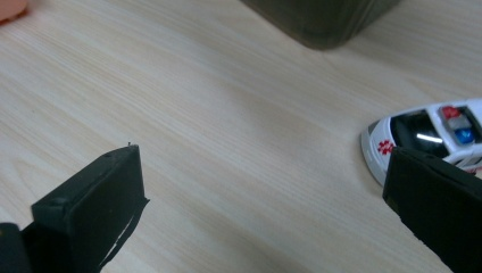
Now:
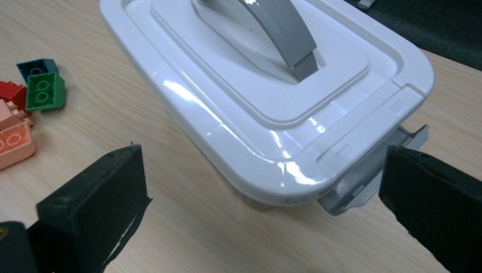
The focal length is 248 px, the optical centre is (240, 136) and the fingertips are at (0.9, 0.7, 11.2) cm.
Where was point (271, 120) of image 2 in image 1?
out of view
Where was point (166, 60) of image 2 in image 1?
out of view
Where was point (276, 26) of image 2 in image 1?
out of view
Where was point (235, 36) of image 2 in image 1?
out of view
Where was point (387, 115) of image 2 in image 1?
out of view
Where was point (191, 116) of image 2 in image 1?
out of view
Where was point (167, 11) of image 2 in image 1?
out of view
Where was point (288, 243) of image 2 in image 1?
[366, 83]
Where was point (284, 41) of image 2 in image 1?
out of view
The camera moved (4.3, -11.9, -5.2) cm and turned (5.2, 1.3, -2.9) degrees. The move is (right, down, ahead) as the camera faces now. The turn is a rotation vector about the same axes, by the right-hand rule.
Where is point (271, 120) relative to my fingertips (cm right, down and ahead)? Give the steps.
Same point in image 1: out of view, so can't triangulate
Estimated depth ≈ 13.9 cm
Right of the camera = (x - centre x) · depth / focal length = (271 - 240) · 13.9 / 248 = 1.7 cm
Down from the camera = (y - centre y) · depth / focal length = (120 - 136) · 13.9 / 248 = -0.9 cm
From the fingertips = (right, down, depth) - fingertips = (1.7, -0.9, 13.9) - (0.9, 0.7, 11.2) = (0.8, -1.6, 2.7) cm
Would the fingertips close on that exact spot? no
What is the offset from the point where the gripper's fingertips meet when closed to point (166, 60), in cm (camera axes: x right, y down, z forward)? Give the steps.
Same point in image 1: out of view, so can't triangulate
Estimated depth ≈ 16.7 cm
Right of the camera = (x - centre x) · depth / focal length = (166 - 240) · 16.7 / 248 = -5.0 cm
Down from the camera = (y - centre y) · depth / focal length = (60 - 136) · 16.7 / 248 = -5.1 cm
From the fingertips = (right, down, depth) - fingertips = (-5.0, -5.1, 16.7) - (0.9, 0.7, 11.2) = (-5.9, -5.8, 5.5) cm
Would the fingertips close on that exact spot? no
